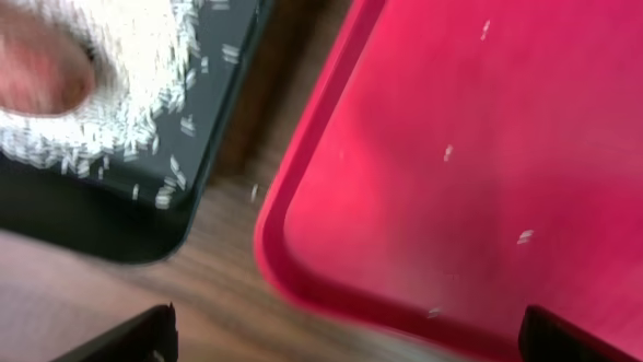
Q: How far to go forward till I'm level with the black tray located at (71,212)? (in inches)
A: 3.0 in
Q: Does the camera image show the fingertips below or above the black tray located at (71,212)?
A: below
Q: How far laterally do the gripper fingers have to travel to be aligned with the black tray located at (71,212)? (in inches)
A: left by 5.2 in
